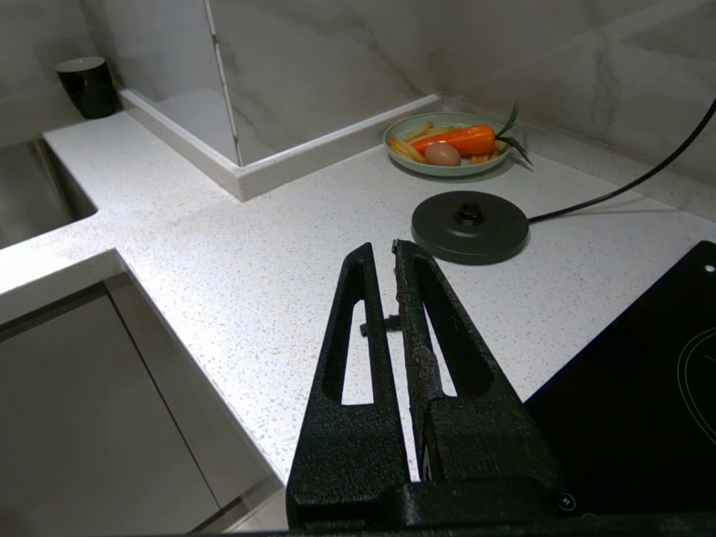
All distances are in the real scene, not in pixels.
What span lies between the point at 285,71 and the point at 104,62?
48.7 cm

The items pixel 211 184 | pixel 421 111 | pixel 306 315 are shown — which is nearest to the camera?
pixel 306 315

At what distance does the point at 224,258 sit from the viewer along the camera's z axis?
0.581 metres

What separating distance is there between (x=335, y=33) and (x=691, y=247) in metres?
0.528

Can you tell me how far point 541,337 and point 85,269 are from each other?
0.543m

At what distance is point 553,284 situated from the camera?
522 millimetres

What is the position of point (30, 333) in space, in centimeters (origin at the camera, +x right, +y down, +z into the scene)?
(-42.2, 8.3, 60.5)

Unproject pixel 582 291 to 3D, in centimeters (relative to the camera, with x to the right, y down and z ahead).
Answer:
(23.6, 2.5, 51.1)

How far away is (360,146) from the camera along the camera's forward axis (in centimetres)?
78.0

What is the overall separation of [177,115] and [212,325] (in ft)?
1.449

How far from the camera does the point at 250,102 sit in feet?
2.070

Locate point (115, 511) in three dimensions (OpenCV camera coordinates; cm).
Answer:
(-44.6, 44.6, 86.5)

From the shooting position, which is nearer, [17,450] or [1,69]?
[17,450]

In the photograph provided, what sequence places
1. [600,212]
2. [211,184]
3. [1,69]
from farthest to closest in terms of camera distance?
[1,69], [211,184], [600,212]

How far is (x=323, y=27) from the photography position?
65.0 cm

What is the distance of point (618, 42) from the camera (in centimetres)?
60.7

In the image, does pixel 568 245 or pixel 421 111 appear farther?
pixel 421 111

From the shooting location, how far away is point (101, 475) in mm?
799

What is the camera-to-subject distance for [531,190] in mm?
671

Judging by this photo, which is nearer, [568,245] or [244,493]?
[568,245]

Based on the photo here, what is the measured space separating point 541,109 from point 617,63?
5.00 inches

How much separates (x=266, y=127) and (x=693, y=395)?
573mm

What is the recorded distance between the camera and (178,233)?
2.061ft
